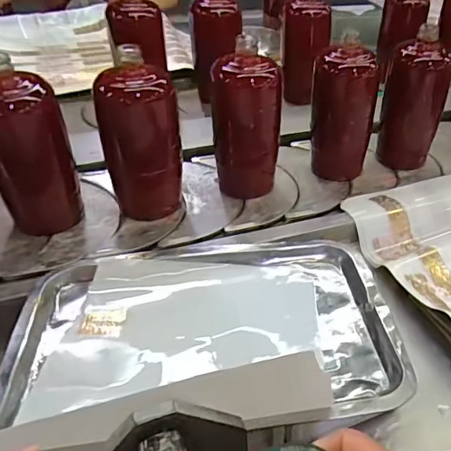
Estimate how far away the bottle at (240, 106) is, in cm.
57.6
